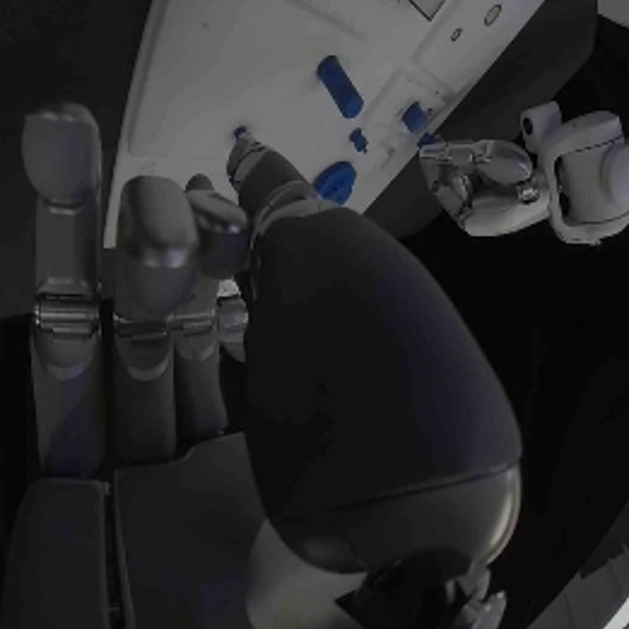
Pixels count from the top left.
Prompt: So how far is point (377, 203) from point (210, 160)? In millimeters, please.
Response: 330 mm

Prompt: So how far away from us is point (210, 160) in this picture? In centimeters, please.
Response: 22 cm

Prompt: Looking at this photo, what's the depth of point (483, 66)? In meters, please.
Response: 0.32 m

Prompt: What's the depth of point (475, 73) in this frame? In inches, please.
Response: 13 in

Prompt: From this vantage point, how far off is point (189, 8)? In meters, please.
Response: 0.12 m

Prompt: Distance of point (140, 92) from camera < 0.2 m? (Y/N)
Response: Y

